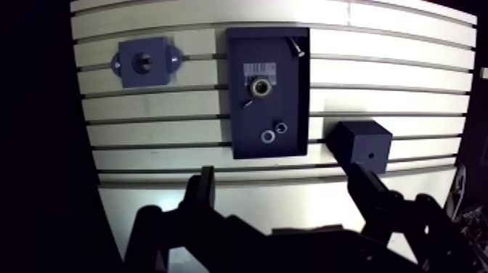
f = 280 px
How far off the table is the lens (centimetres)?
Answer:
44.4 centimeters.
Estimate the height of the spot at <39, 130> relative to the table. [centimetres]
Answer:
12.6 centimeters.
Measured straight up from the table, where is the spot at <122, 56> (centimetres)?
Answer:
2.6 centimeters.
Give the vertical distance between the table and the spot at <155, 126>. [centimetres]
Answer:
0.0 centimeters.
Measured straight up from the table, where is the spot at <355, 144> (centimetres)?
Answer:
7.1 centimeters.
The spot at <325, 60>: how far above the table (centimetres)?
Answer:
0.0 centimeters.
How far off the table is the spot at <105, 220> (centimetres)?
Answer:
1.9 centimeters.
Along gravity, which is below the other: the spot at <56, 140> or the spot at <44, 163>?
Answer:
The spot at <56, 140>.
